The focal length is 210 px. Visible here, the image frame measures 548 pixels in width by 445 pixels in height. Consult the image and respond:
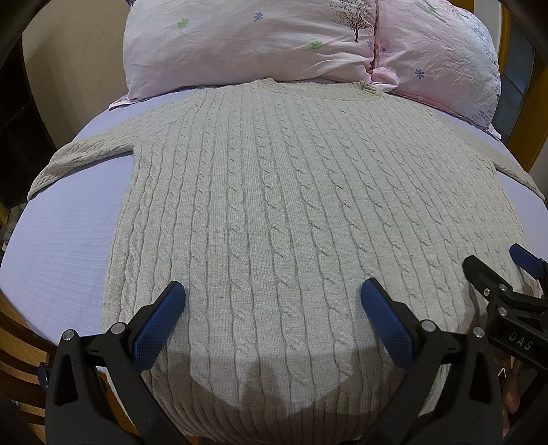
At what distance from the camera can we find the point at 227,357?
81mm

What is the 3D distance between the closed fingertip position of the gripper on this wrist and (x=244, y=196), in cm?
5.7

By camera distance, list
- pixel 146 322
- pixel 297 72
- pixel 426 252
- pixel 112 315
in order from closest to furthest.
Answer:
pixel 146 322, pixel 112 315, pixel 426 252, pixel 297 72

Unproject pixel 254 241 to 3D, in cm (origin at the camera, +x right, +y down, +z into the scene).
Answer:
(-1.0, 1.0, 11.9)

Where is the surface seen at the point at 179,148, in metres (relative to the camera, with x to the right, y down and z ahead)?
(-0.087, -0.071, 0.178)

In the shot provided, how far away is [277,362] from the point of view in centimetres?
8.1

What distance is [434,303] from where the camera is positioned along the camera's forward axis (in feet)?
0.30

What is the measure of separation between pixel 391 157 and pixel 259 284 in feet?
0.56

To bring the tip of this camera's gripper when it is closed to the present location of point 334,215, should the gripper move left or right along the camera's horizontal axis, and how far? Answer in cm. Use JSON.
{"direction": "right", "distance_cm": 4.0}

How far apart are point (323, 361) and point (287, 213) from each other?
8.7 centimetres

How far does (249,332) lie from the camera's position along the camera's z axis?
8.9 centimetres

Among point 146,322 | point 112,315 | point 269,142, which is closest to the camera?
point 146,322

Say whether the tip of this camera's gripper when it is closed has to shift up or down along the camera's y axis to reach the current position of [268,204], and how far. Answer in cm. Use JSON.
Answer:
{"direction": "up", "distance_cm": 4.7}

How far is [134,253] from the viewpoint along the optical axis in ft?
0.36

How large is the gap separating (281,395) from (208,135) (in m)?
0.21

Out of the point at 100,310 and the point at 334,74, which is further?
the point at 334,74

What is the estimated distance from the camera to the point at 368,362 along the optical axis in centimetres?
7.8

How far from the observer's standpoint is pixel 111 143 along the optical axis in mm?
203

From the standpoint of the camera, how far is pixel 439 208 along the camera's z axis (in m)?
0.14

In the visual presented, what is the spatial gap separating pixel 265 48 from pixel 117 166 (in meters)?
0.29

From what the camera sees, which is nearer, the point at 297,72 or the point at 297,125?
the point at 297,125

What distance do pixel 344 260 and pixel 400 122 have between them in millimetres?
247

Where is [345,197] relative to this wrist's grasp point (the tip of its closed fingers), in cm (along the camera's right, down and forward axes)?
(5.1, -5.3, 0.9)

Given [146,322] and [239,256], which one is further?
[239,256]

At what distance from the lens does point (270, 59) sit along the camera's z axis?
28.1cm

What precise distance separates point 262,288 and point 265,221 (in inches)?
1.63

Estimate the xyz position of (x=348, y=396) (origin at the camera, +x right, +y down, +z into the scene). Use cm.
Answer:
(3.5, 8.0, 6.9)
